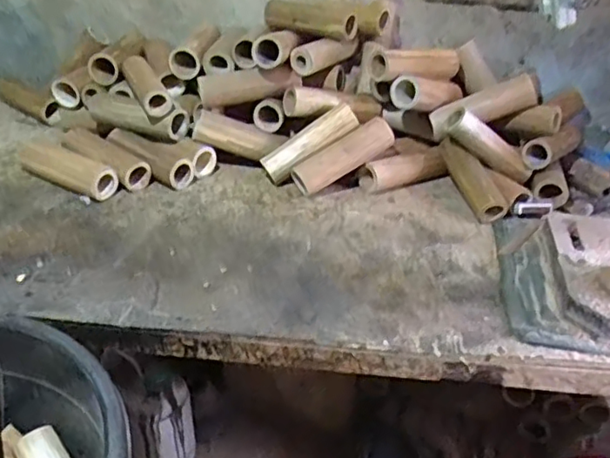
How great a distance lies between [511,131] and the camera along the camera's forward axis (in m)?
1.105

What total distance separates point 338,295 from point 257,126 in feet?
1.289

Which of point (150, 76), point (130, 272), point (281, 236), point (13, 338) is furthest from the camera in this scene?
point (150, 76)

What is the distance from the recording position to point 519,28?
112.8 centimetres

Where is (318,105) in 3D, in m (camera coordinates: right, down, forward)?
(0.023, -0.215, 1.050)

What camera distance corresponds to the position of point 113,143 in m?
1.039

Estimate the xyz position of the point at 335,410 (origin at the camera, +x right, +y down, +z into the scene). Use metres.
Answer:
(0.059, 0.350, 1.157)

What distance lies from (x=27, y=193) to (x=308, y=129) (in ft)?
1.564

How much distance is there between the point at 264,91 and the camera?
1040 millimetres

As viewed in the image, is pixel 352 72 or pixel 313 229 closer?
pixel 313 229

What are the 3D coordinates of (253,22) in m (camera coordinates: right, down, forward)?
(-0.103, -0.415, 1.209)

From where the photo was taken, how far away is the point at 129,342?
754 millimetres

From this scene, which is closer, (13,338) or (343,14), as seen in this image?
(13,338)

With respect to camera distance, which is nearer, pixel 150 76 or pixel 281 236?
pixel 281 236

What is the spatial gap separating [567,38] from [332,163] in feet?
1.816

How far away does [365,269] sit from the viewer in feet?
2.783

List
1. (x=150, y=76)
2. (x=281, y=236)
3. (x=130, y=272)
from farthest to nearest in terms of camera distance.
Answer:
(x=150, y=76), (x=281, y=236), (x=130, y=272)

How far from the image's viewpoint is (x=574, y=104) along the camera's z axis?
3.881 feet

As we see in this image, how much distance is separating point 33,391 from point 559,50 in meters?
1.083

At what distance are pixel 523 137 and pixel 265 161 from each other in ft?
1.547

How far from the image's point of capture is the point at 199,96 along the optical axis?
42.82 inches

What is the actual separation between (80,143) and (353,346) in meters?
0.614

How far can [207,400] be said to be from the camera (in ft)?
3.961
